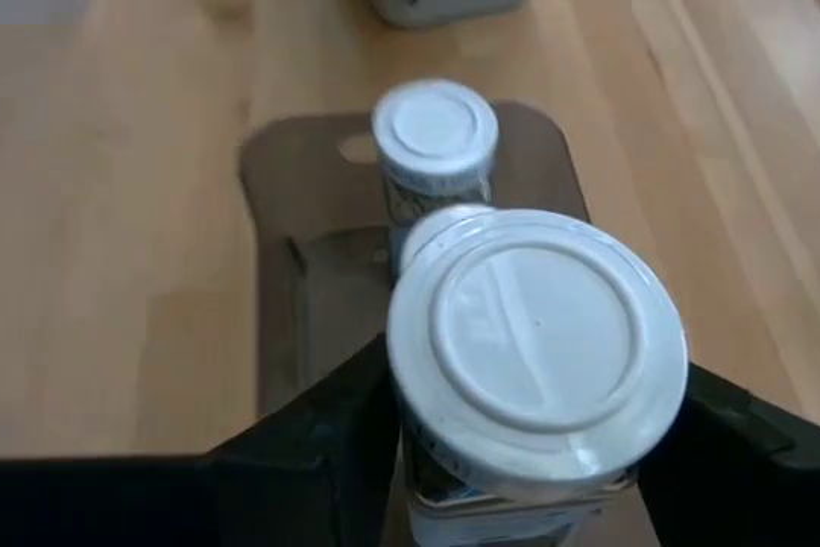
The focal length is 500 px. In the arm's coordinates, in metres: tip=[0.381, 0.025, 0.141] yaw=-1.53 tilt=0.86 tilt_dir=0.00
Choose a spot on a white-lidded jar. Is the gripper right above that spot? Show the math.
White-lidded jar: pixel (538, 350)
Where the gripper would land: (506, 356)
Gap right in the picture ≈ -0.001 m
Gap up in the picture ≈ -0.012 m
Picture right, in the arm's axes = (cos(yaw), sin(yaw)) = (cos(-1.53), sin(-1.53)) = (0.041, -0.999)
Picture up, in the arm's axes = (-sin(yaw), cos(yaw)) = (0.999, 0.041)
Move = gap right * picture right + gap up * picture up = -0.001 * (0.041, -0.999) + (-0.012) * (0.999, 0.041) = (-0.012, 0.001) m
Goal = tip + move = (0.381, 0.025) + (-0.012, 0.001) = (0.369, 0.026) m
Length of the move = sqrt((-0.012)^2 + 0.001^2) = 0.012 m
Lined up (within 0.02 m)? 0.012 < 0.02, so yes
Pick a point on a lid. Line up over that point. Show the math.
Lid: pixel (436, 123)
Where the gripper would land: (506, 356)
Gap right in the picture ≈ -0.018 m
Gap up in the picture ≈ 0.094 m
Picture right, in the arm's axes = (cos(yaw), sin(yaw)) = (cos(-1.53), sin(-1.53)) = (0.041, -0.999)
Picture up, in the arm's axes = (-sin(yaw), cos(yaw)) = (0.999, 0.041)
Move = gap right * picture right + gap up * picture up = -0.018 * (0.041, -0.999) + 0.094 * (0.999, 0.041) = (0.093, 0.022) m
Goal = tip + move = (0.381, 0.025) + (0.093, 0.022) = (0.474, 0.047) m
Length of the move = sqrt(0.093^2 + 0.022^2) = 0.096 m
Lined up to begin with (within 0.02 m)? 0.096 >= 0.02, so no
